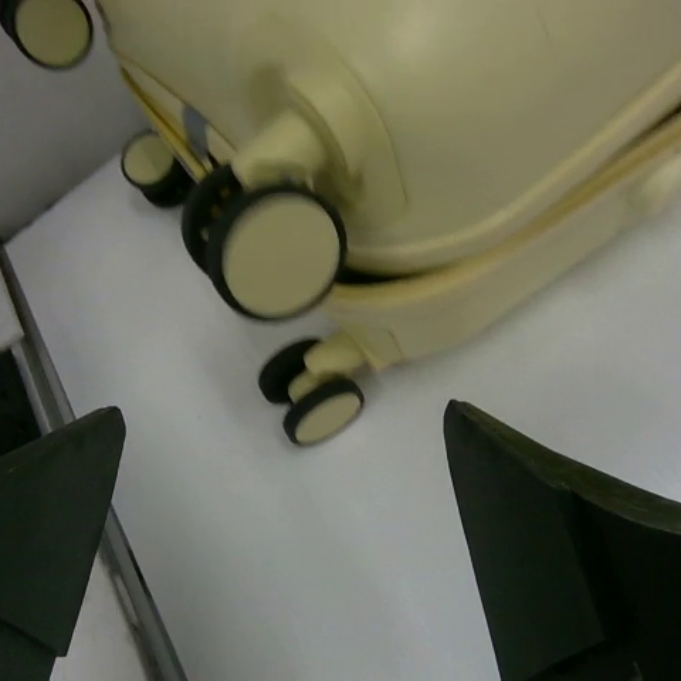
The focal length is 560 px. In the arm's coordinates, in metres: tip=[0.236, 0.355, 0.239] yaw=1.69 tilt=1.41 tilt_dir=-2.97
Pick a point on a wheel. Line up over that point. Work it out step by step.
Wheel: pixel (332, 405)
Spot straight below the gripper: (415, 553)
Gap right in the picture ≈ -0.036 m
Gap up in the picture ≈ 0.084 m
Picture right, in the arm's axes = (cos(yaw), sin(yaw)) = (cos(1.69), sin(1.69)) = (-0.119, 0.993)
Picture up, in the arm's axes = (-sin(yaw), cos(yaw)) = (-0.993, -0.119)
Move = gap right * picture right + gap up * picture up = -0.036 * (-0.119, 0.993) + 0.084 * (-0.993, -0.119) = (-0.079, -0.046) m
Target = tip + move = (0.236, 0.355) + (-0.079, -0.046) = (0.157, 0.309) m
Length of the move = sqrt((-0.079)^2 + (-0.046)^2) = 0.091 m
Already lined up (within 0.02 m)? 0.091 >= 0.02, so no
